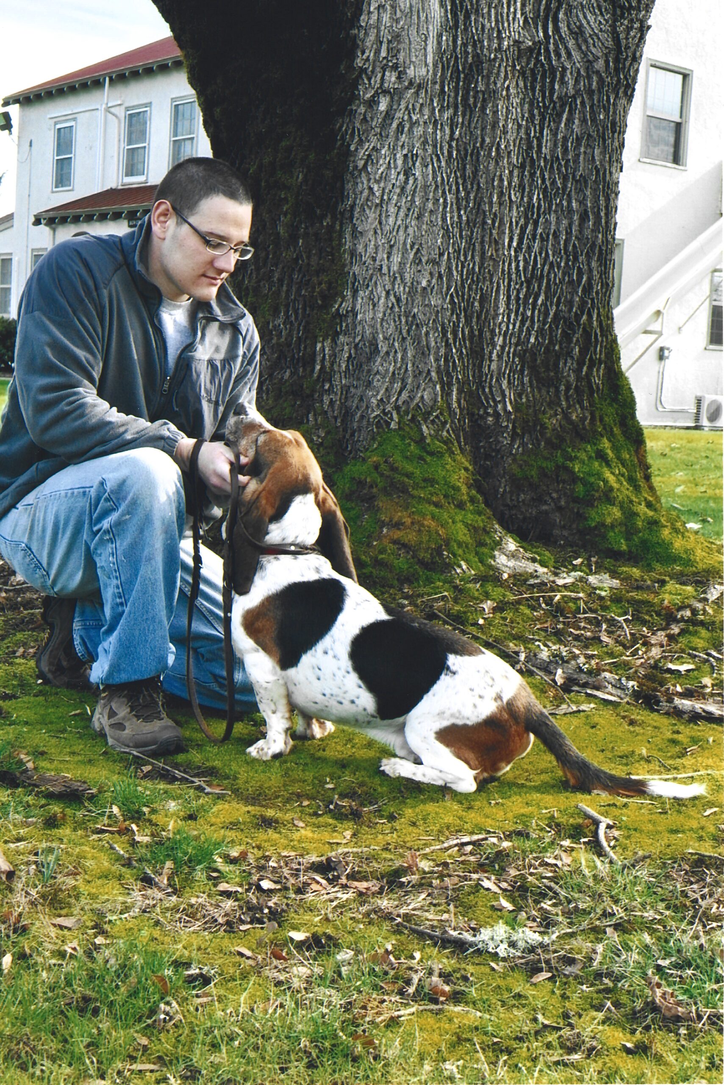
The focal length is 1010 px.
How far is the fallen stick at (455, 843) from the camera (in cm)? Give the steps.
Edge pixels: (419, 852), (503, 836)
True size ≈ 27.0 cm
Size in pixels = √((503 - 419)² + (852 - 836)²) = 86 px
Depth = focal length × true size / size in pixels = 1010 × 27.0 / 86 = 317.1 cm
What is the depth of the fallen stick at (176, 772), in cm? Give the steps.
Edge pixels: (123, 751), (228, 795)
True size ≈ 41.8 cm
Size in pixels = √((228 - 123)² + (795 - 751)²) = 114 px
Depth = focal length × true size / size in pixels = 1010 × 41.8 / 114 = 370.3 cm
